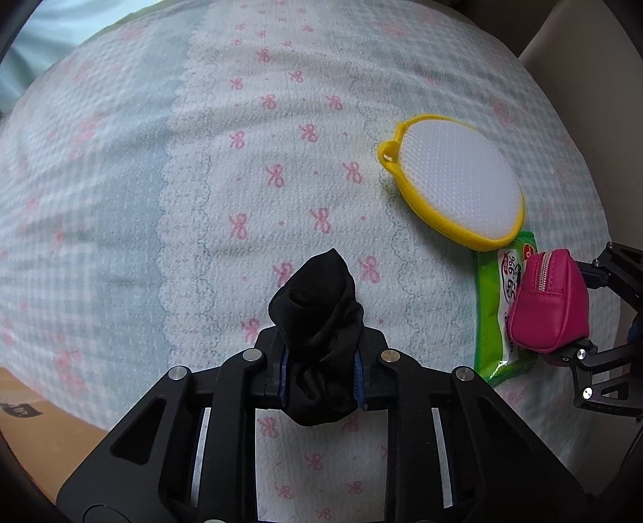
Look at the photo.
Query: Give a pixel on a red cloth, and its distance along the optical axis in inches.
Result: I can't see the red cloth here.
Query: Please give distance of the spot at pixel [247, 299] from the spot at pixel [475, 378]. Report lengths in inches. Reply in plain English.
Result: Approximately 4.6 in.
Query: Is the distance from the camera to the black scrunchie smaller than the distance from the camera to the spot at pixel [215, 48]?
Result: yes
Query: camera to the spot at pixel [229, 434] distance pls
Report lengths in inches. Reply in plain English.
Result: Depth: 1.8 in.
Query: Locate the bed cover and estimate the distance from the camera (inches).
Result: [201, 181], 5.6 in
